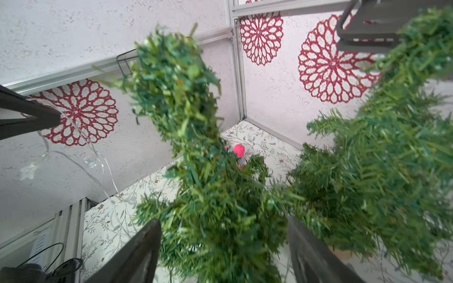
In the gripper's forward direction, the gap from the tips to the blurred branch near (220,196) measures 1.0 inches.
